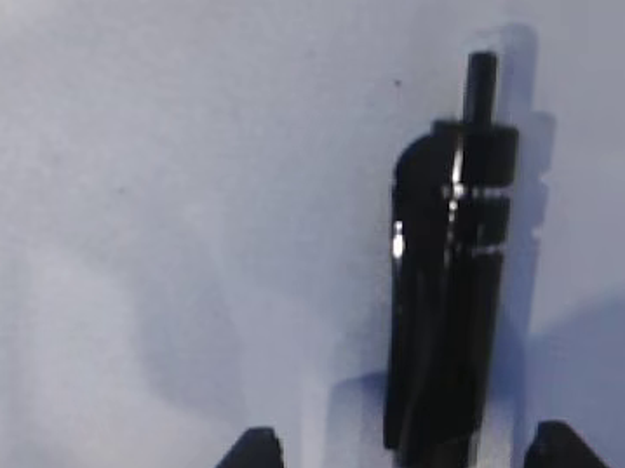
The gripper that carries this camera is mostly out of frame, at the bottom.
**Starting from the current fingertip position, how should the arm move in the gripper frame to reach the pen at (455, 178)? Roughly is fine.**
1 centimetre right, 4 centimetres up, 0 centimetres forward

